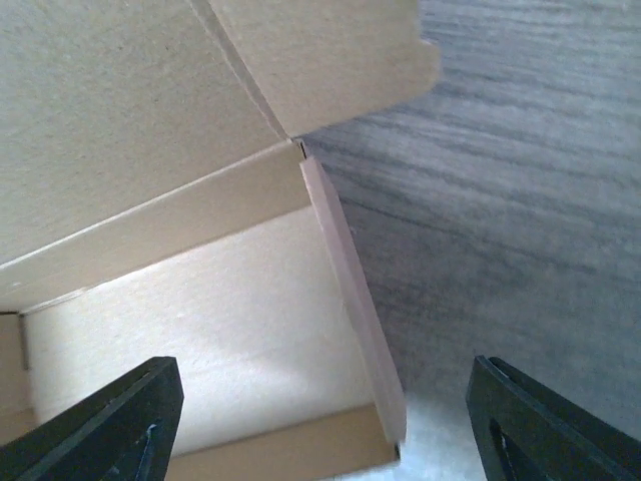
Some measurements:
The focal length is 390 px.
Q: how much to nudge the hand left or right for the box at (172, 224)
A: Left: 0.059 meters.
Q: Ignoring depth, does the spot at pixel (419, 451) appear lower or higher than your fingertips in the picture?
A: Lower.
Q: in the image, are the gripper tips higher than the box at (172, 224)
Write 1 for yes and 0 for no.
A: 0.
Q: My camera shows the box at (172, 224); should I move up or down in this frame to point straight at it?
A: Up.
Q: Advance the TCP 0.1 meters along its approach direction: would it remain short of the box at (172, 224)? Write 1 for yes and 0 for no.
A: 0
